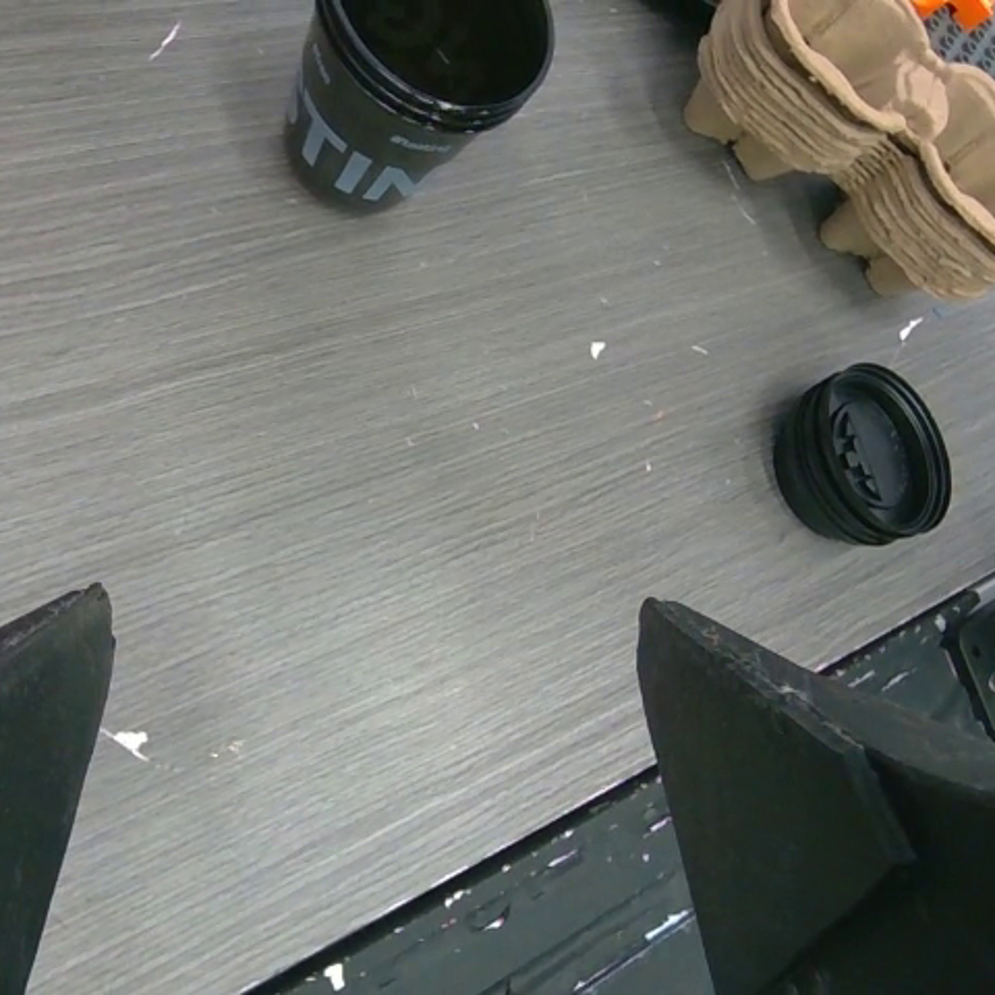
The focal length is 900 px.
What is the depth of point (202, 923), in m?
0.32
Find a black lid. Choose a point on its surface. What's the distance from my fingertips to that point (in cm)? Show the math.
Where the fingertips would meet: at (372, 610), depth ≈ 14.9 cm
Black lid: at (861, 461), depth ≈ 46.4 cm
Forward = object depth - fingertip depth = 46.4 - 14.9 = 31.5 cm
Right of the fingertips ≈ 24.9 cm
Down from the fingertips ≈ -4.0 cm
Straight-line distance = √(forward² + right² + down²) = √(31.5² + 24.9² + (-4.0)²) = 40.4 cm
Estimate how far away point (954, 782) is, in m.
0.07
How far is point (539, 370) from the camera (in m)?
0.43
